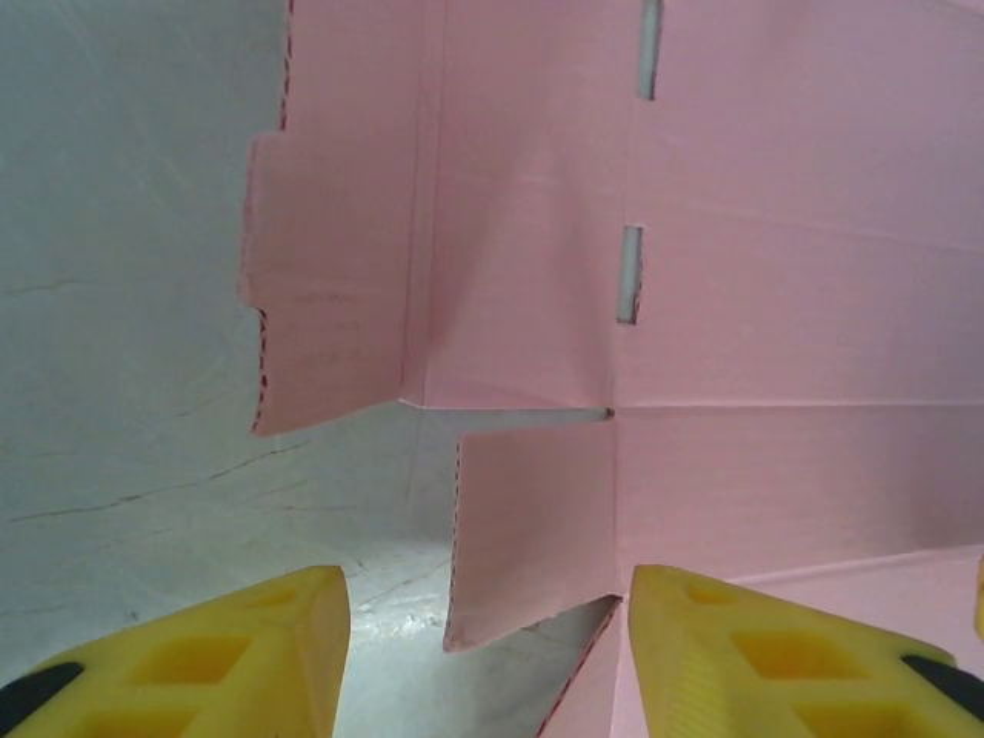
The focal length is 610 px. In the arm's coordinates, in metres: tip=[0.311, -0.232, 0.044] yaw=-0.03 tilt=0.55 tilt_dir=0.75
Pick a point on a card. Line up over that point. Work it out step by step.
Card: at (531, 525)
Where the gripper would land: (437, 547)
Gap right in the image ≈ 0.018 m
Gap up in the image ≈ 0.005 m
Image right, in the arm's axes = (cos(yaw), sin(yaw)) = (cos(-0.03), sin(-0.03)) = (1.000, -0.030)
Image up, in the arm's axes = (-sin(yaw), cos(yaw)) = (0.030, 1.000)
Move = gap right · image right + gap up · image up = 0.018 · (1.000, -0.030) + 0.005 · (0.030, 1.000) = (0.018, 0.004) m
New position = tip + move = (0.311, -0.232) + (0.018, 0.004) = (0.329, -0.228) m
Length of the move = √(0.018² + 0.004²) = 0.018 m
Lined up to begin with (within 0.02 m)? 0.018 < 0.02, so yes
